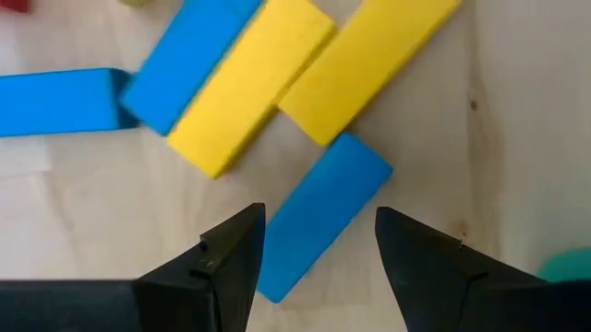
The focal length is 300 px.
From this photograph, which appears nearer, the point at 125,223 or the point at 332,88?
the point at 332,88

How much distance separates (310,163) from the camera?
130 mm

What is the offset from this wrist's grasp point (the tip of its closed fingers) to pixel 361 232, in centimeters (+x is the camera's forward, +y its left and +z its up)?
(2.4, -1.8, -1.0)

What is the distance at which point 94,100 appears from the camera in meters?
0.120

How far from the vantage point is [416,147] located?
12.5cm

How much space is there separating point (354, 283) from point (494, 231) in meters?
0.065

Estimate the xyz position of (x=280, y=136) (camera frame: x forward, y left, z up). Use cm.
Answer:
(12.9, 0.8, 1.4)

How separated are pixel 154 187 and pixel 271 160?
5.7 cm

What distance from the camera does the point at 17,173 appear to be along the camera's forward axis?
145 millimetres

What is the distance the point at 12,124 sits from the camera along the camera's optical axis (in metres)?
0.125

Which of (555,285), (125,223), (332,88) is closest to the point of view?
(555,285)

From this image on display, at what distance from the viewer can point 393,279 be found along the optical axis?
9.0cm

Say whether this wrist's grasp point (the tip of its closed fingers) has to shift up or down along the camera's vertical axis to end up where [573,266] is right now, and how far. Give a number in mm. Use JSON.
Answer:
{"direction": "down", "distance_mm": 22}

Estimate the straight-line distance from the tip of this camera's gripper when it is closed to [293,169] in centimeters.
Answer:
3.1

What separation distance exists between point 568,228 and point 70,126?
0.213 meters

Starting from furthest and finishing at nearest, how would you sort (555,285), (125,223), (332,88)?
(125,223) > (332,88) > (555,285)

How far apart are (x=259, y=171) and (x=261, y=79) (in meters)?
0.040

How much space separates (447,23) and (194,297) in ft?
0.416

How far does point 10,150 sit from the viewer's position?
143 mm

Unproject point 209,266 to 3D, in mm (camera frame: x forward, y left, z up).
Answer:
(63, 19, -21)

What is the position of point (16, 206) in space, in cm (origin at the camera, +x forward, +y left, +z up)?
(14.8, 14.1, -1.9)

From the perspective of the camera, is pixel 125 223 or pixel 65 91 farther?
pixel 125 223

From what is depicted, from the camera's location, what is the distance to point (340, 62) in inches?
4.30

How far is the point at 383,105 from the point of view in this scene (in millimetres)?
123

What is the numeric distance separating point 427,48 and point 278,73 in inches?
2.35

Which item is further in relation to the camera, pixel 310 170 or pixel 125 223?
pixel 125 223

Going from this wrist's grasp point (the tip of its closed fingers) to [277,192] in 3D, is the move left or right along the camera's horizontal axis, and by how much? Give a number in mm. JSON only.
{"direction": "left", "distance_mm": 19}
